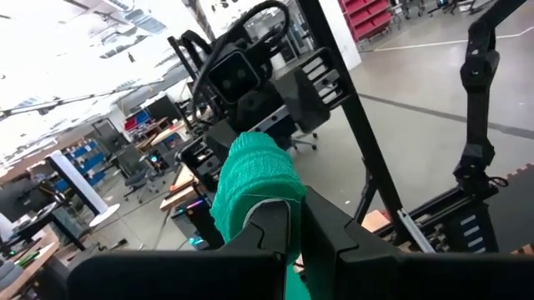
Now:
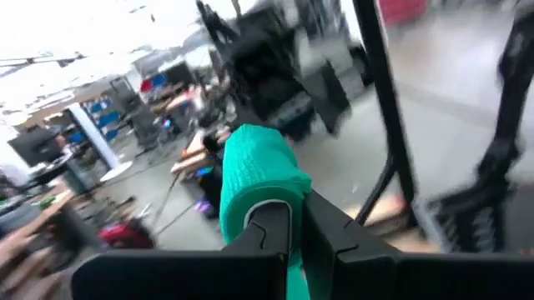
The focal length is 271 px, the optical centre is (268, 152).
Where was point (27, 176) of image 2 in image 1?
[9, 231]
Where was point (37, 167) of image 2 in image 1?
[20, 220]
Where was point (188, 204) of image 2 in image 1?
[182, 241]
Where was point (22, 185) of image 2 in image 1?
[4, 242]
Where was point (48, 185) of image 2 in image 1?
[33, 239]
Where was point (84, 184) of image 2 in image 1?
[72, 232]
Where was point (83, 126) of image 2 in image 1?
[65, 173]
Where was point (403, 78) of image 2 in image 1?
[380, 88]
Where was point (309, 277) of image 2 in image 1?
on the gripper
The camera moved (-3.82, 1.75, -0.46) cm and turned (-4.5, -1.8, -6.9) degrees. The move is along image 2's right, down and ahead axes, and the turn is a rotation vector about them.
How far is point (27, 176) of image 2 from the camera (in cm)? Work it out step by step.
Match in image 1: (9, 231)
Lens distortion: small
Corrected for the turn = (9, 231) rotated by (4.5, 1.8, 6.9) degrees = (22, 177)
Shift in x = 22 - 27 = -5 px, too small to triangulate
Depth by eye ~ 301.7 cm
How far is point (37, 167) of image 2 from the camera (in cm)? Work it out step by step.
Match in image 1: (20, 220)
Lens distortion: small
Corrected for the turn = (20, 220) rotated by (4.5, 1.8, 6.9) degrees = (33, 168)
Shift in x = 33 - 37 = -4 px, too small to triangulate
Depth by eye ~ 309.0 cm
